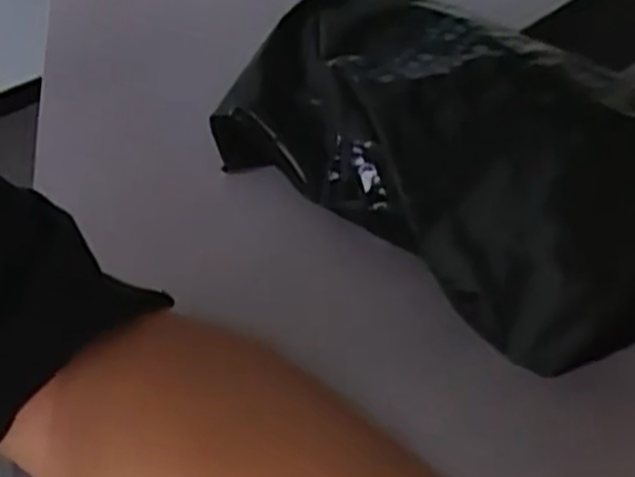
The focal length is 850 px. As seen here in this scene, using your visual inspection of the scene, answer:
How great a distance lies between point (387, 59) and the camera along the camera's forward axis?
1.291 ft

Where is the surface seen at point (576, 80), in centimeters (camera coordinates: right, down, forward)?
(10.9, -6.7, 35.7)

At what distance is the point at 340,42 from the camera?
0.431m

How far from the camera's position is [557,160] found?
0.320m

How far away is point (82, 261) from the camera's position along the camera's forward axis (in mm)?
237

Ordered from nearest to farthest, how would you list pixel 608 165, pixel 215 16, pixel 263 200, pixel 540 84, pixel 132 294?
pixel 132 294 < pixel 608 165 < pixel 540 84 < pixel 263 200 < pixel 215 16

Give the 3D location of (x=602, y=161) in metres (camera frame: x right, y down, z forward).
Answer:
(0.106, -0.029, 0.314)

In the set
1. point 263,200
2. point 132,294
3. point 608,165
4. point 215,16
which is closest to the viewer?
point 132,294

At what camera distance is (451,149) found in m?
0.349

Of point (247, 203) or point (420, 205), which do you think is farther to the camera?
point (247, 203)

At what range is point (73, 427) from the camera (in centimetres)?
23.9

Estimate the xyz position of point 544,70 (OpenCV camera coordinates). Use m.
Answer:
(0.096, -0.071, 0.358)

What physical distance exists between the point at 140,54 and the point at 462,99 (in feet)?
1.851

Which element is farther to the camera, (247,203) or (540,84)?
(247,203)

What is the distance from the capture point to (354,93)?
382 millimetres

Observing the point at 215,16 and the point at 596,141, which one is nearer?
the point at 596,141

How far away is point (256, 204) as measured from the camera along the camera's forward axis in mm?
443

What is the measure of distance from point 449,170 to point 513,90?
1.67 inches

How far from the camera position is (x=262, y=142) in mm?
410

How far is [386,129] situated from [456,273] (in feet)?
0.265

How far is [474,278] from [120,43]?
618 mm

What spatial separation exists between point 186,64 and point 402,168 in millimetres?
550

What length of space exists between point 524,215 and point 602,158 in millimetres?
37
